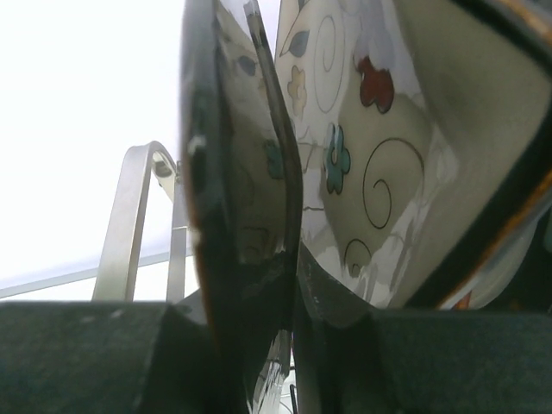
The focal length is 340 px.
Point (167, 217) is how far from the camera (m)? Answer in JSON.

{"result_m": 0.639}

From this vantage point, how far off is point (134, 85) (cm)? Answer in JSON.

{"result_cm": 44.9}

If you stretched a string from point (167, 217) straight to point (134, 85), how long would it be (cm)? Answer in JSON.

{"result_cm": 26.3}

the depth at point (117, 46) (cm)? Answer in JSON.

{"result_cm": 41.2}

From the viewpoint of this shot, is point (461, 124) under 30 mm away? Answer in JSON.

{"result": false}

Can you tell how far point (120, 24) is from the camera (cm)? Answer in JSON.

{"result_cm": 39.7}

